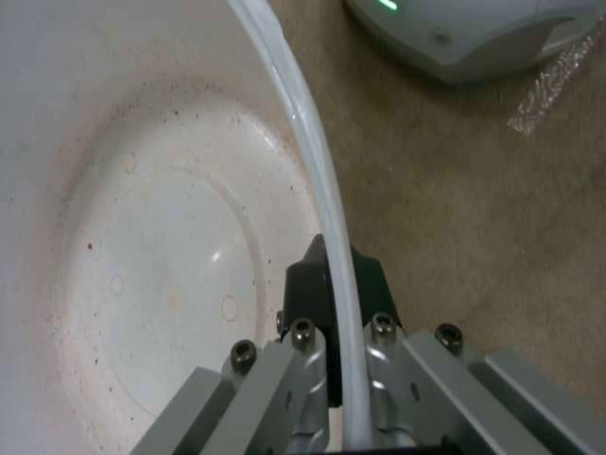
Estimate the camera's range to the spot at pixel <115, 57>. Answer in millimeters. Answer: 184 millimeters
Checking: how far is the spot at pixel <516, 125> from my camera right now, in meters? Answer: 0.576 meters
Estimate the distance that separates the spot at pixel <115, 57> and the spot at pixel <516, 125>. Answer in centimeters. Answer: 65.1 centimeters
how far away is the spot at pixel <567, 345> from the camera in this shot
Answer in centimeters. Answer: 56.3 centimeters
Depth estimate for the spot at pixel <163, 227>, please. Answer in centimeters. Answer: 21.0 centimeters
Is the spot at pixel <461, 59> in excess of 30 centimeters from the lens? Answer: yes
